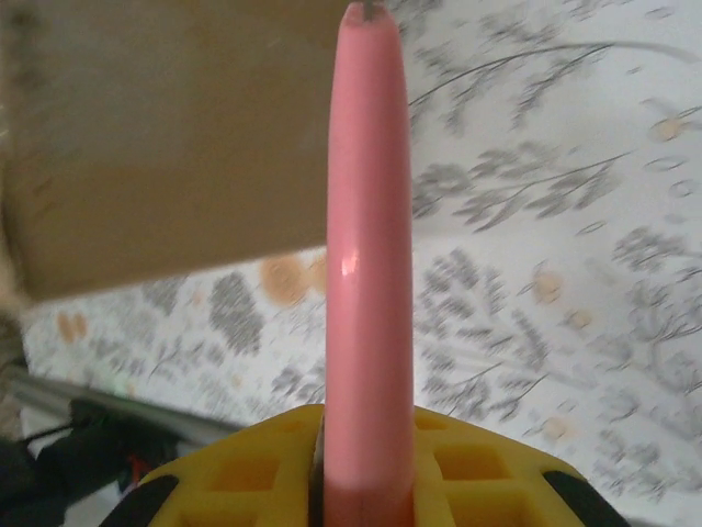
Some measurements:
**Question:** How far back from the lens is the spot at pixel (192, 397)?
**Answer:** about 367 mm

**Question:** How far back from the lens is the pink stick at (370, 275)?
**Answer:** about 59 mm

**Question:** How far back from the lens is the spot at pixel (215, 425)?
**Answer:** about 353 mm

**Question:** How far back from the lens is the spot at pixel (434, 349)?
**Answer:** about 228 mm

